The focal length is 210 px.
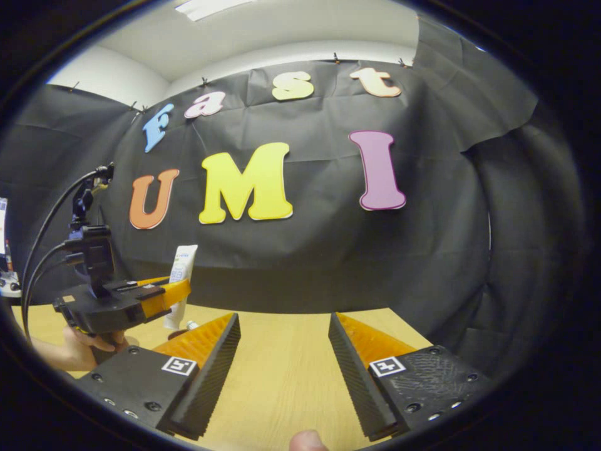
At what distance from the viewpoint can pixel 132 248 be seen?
68.2 centimetres

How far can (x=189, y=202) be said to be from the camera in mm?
700

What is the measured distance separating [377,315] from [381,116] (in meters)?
0.766

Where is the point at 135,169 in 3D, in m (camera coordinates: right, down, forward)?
(-0.880, -0.358, 0.768)

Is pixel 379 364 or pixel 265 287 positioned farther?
pixel 265 287

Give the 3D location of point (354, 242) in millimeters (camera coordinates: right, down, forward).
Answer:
(160, 57, 582)

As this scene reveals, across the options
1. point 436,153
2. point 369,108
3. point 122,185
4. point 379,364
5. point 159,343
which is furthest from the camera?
point 122,185

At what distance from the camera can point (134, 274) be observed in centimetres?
67.3

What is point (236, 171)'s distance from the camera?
26.69 inches

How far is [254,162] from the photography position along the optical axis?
0.668 metres

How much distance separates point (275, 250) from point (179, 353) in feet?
1.794

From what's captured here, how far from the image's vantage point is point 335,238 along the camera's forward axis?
59.1cm

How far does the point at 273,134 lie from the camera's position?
2.223 ft

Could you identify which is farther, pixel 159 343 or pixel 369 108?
pixel 369 108

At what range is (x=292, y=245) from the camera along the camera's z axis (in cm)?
61.1

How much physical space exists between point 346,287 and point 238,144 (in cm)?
70.0

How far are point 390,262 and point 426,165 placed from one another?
0.375 meters

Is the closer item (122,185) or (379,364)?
(379,364)

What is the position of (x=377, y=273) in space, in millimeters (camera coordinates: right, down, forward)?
(241, 166, 577)

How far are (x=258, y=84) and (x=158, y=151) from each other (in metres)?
0.643

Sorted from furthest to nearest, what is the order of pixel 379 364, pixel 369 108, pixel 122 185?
pixel 122 185 > pixel 369 108 > pixel 379 364

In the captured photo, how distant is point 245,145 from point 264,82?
467 millimetres

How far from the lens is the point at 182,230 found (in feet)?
2.232
